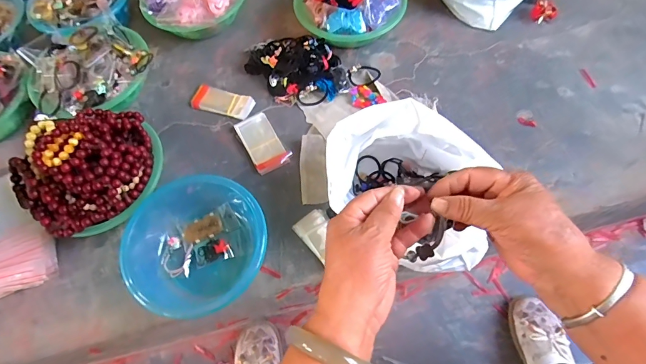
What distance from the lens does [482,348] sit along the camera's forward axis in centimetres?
72.6

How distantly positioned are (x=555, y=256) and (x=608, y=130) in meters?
0.613

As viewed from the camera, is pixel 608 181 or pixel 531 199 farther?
pixel 608 181

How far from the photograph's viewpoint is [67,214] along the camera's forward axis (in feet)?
1.942

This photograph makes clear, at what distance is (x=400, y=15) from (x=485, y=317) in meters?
0.655

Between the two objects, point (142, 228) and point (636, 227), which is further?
point (636, 227)

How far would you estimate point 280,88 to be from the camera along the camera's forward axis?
2.580 ft

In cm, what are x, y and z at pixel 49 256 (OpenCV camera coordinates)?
(-46.9, 12.7, 63.5)

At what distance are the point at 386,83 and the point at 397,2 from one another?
167mm

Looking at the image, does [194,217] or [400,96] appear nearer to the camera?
[194,217]

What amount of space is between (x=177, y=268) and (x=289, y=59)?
45.3cm

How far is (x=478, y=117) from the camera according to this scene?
754mm

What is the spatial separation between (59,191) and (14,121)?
11.57 inches

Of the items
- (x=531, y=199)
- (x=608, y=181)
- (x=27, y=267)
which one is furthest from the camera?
(x=608, y=181)

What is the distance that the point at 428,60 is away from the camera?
2.685ft

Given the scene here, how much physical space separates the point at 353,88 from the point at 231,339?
1.879ft

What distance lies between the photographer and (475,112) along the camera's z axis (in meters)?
0.759

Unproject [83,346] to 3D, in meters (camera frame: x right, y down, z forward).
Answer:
(-0.381, 0.262, 0.588)

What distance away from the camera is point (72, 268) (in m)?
0.650

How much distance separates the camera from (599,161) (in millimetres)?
687

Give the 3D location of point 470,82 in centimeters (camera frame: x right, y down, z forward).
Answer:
(31.0, -20.8, 78.7)

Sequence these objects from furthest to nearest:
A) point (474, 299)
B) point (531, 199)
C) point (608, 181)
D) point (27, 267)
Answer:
point (474, 299) → point (608, 181) → point (27, 267) → point (531, 199)

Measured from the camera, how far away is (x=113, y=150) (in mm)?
621
